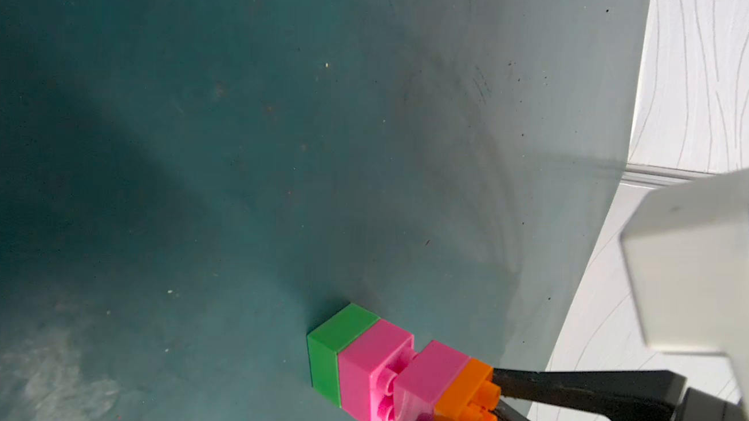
<question>Does the magenta square brick located at x=377, y=356 have a width below 10 millimetres? Yes or no?</question>
<answer>No</answer>
<question>In the wrist camera's frame, what's the left/right, up/down and forward/back translation from the green brick located at x=351, y=322 to the magenta square brick located at x=377, y=356? In millimeters, please. Use signs: + is right and down and forward.</question>
<answer>(11, 11, -19)</answer>
